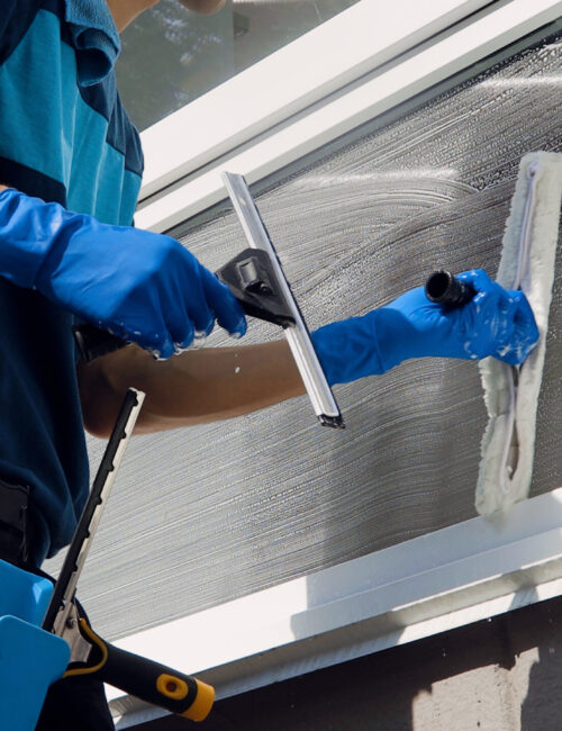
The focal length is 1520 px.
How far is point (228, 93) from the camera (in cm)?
251.2
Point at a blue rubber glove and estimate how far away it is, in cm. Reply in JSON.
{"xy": [429, 331], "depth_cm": 188.7}
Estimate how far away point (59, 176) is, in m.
1.837
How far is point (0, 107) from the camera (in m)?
1.813
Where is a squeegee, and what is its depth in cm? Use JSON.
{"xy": [255, 300], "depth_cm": 171.6}
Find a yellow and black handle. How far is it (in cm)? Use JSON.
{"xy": [144, 678], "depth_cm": 166.9}
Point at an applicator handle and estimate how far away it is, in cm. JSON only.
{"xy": [447, 289], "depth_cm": 183.9}
